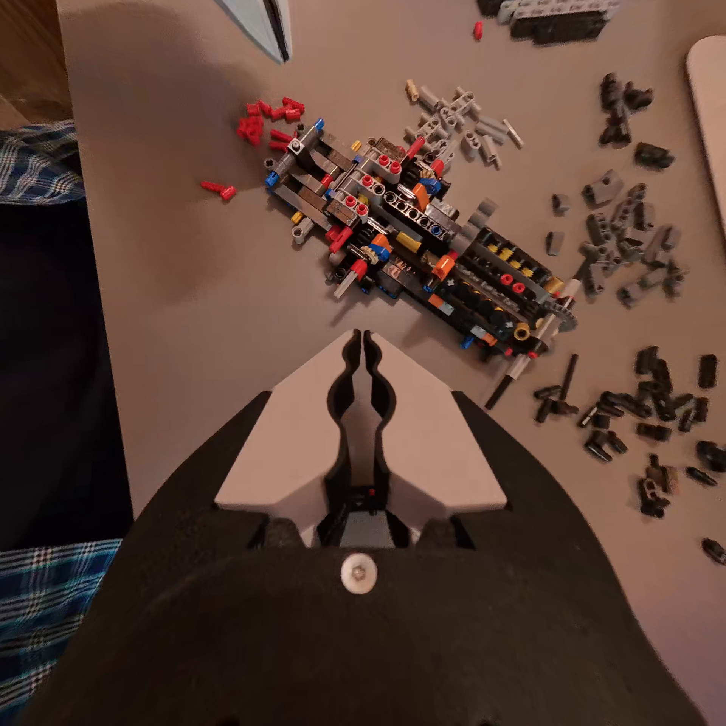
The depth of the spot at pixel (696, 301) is 0.213 m.
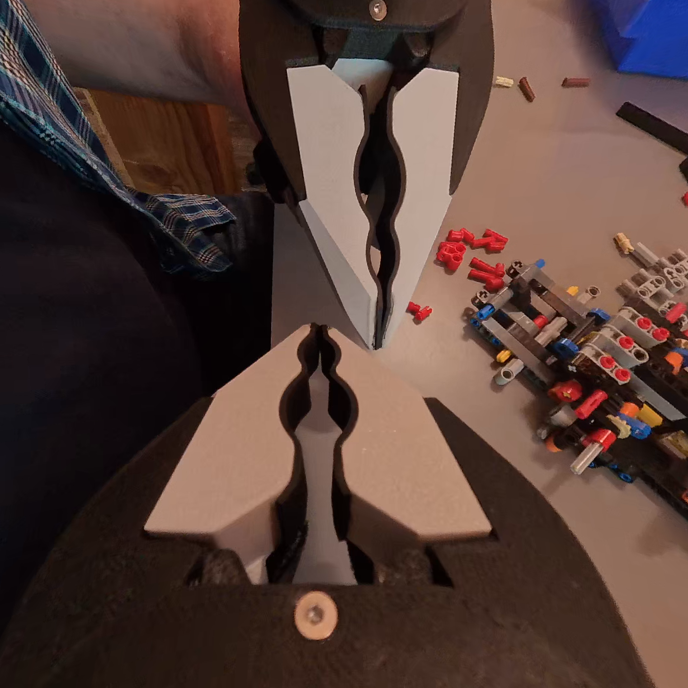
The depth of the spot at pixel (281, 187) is 0.153 m.
